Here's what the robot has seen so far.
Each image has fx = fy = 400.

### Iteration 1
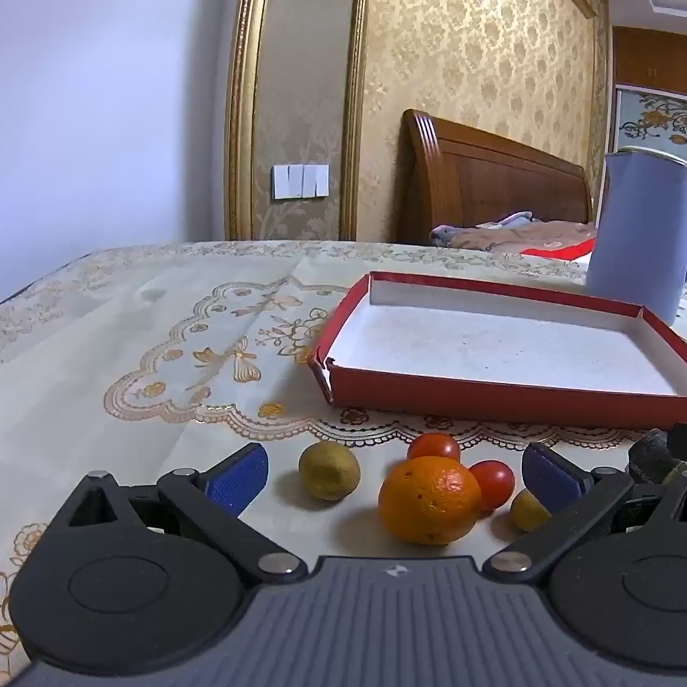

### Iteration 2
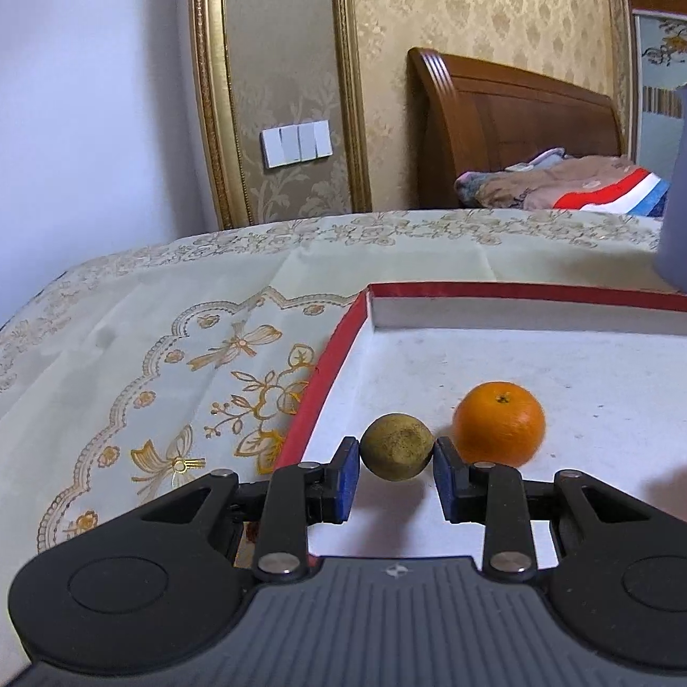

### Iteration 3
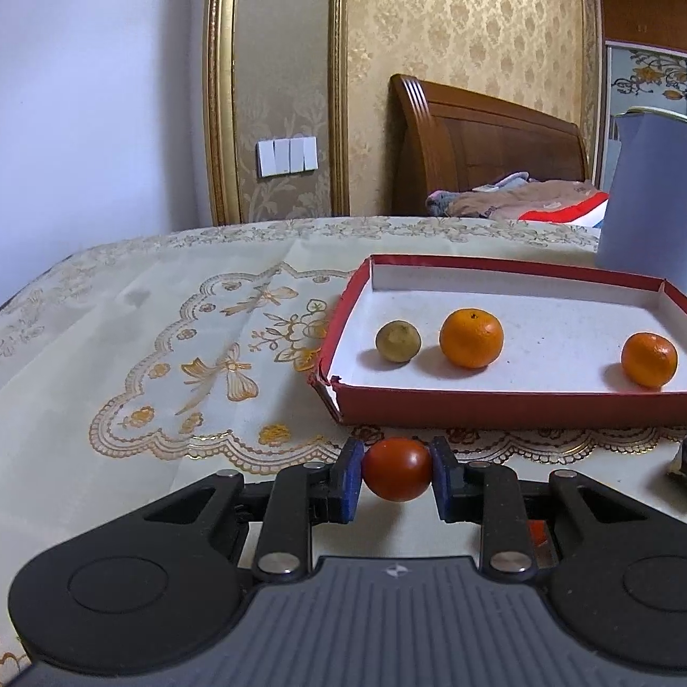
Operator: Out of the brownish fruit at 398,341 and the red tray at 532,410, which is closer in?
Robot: The red tray
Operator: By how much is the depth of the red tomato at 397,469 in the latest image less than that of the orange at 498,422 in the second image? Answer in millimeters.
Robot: 33 mm
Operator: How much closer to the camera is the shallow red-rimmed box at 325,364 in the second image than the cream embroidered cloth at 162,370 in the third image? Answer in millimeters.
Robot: 54 mm
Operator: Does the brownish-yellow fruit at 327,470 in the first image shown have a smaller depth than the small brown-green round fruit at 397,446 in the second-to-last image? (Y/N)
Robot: N
